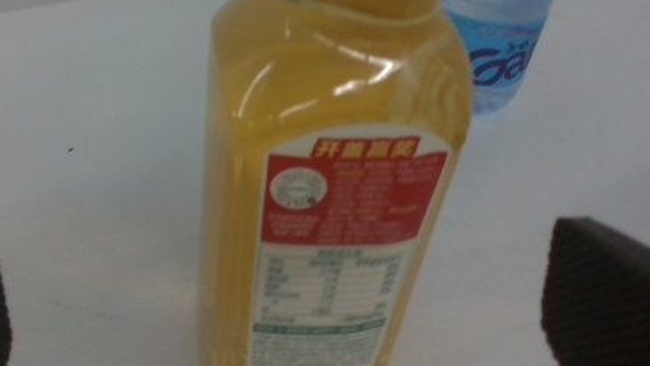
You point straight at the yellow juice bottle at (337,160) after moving 16mm to the right and 6mm up.
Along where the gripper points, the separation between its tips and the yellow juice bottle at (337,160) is 37mm.
